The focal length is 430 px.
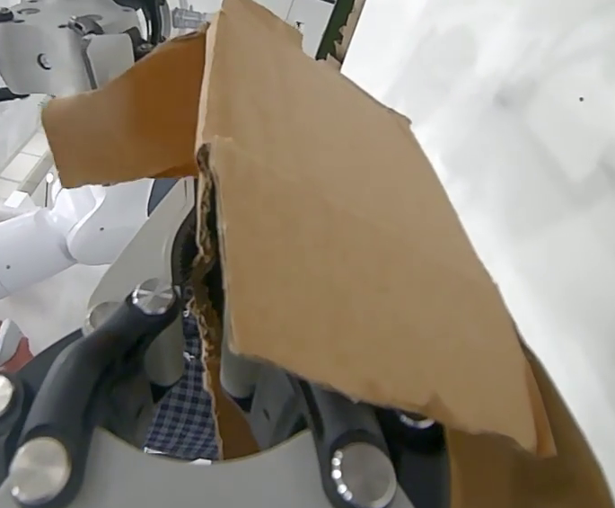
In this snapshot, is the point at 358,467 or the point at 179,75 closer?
the point at 358,467

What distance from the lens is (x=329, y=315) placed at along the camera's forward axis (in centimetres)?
7.2

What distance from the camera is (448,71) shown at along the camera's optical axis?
0.36 metres

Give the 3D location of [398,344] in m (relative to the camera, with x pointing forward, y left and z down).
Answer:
(0.077, -0.014, 0.015)

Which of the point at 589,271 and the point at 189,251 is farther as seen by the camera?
the point at 589,271

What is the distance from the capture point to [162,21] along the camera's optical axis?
0.23 meters

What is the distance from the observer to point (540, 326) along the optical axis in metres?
0.26

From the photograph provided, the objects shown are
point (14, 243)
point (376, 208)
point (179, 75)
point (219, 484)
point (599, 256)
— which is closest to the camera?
point (219, 484)

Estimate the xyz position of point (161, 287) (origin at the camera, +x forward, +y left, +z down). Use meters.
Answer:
(0.087, 0.030, 0.007)

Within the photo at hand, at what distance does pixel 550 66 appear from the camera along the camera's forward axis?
264 mm

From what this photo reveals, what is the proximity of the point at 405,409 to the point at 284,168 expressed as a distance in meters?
0.04

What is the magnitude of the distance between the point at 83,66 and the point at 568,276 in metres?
0.27

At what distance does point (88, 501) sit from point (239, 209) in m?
0.05

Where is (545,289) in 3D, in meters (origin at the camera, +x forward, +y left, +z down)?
(0.261, -0.128, 0.018)

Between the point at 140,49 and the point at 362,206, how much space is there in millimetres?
174

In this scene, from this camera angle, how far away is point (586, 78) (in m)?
0.24

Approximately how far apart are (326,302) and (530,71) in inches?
10.89

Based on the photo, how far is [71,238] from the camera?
435mm

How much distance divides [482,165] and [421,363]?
26.8 centimetres

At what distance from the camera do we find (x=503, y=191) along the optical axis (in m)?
0.29

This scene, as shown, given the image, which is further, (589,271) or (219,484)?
(589,271)

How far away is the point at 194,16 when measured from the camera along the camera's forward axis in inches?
9.68

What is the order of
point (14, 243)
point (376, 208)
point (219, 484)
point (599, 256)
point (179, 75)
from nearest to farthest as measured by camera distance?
point (219, 484) < point (376, 208) < point (179, 75) < point (599, 256) < point (14, 243)
